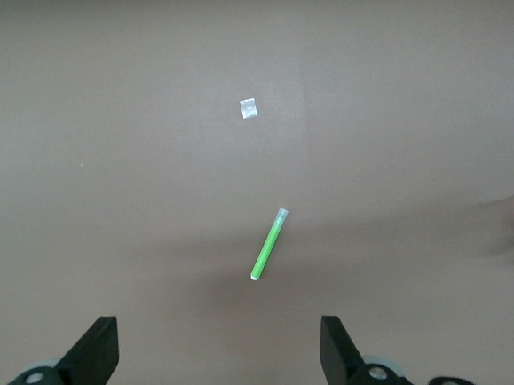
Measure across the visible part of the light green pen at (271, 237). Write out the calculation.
Physical size ≈ 12.9 cm
Opposite edges: (253, 280), (284, 209)
Size in the image = sqrt((284 - 253)^2 + (280 - 209)^2) = 77 px
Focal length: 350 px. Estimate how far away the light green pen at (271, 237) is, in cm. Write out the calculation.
Distance = focal length * physical size / size in the image = 350 * 12.9 / 77 = 58.6 cm
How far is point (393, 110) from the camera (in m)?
0.537
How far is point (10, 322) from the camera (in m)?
0.619
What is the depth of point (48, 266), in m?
0.601
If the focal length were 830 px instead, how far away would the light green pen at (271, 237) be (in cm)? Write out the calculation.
Distance = focal length * physical size / size in the image = 830 * 12.9 / 77 = 139.1 cm
